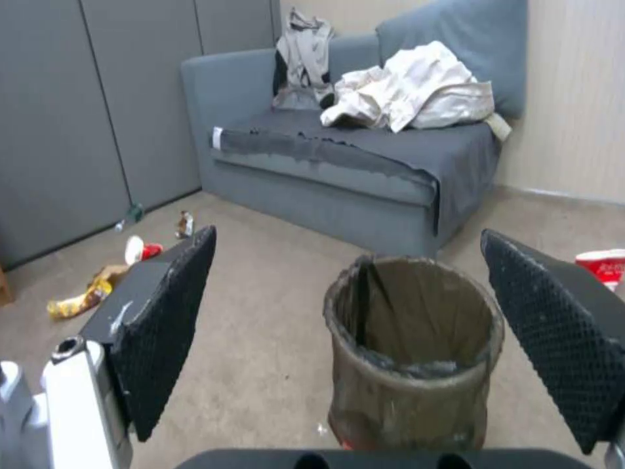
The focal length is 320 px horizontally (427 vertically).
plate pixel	Not in the image.
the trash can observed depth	0.6 m.
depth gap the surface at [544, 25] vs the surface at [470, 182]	0.2 m.
